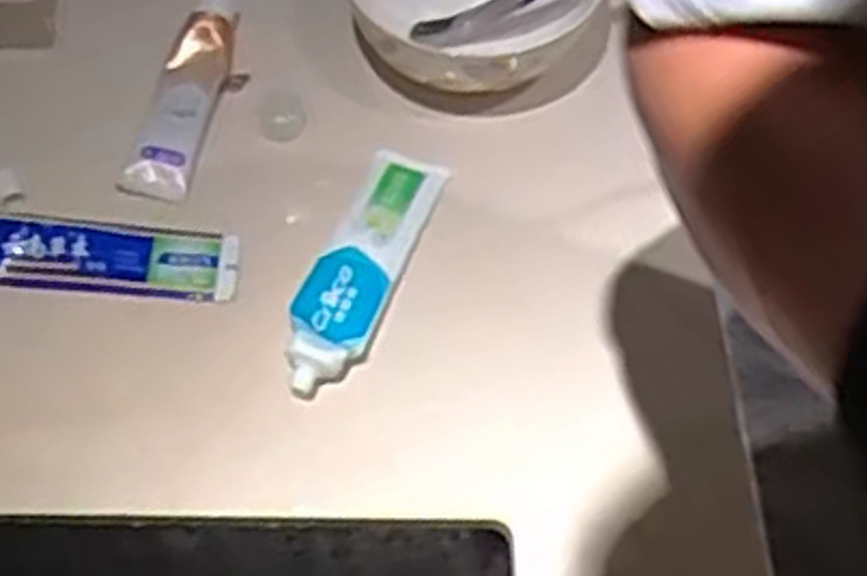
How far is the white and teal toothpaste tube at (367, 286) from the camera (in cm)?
66.3
